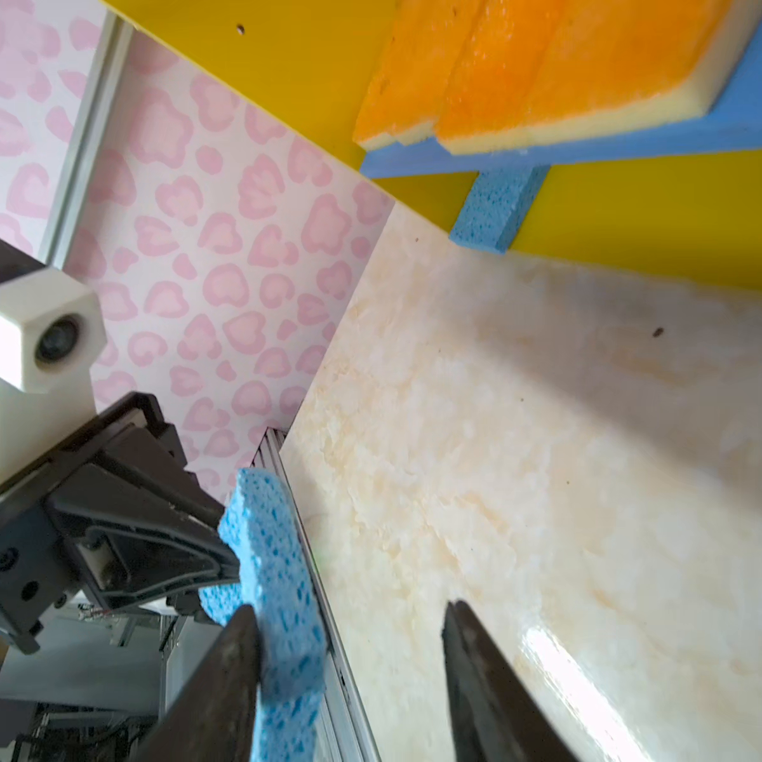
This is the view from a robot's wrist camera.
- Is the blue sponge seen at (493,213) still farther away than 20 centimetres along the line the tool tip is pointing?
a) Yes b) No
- a) Yes
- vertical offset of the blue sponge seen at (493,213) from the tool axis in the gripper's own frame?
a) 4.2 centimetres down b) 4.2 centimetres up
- b) 4.2 centimetres up
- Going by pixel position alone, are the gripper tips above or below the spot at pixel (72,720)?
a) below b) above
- b) above
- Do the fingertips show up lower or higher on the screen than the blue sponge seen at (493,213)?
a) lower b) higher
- a) lower
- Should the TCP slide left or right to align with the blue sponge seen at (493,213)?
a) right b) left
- a) right
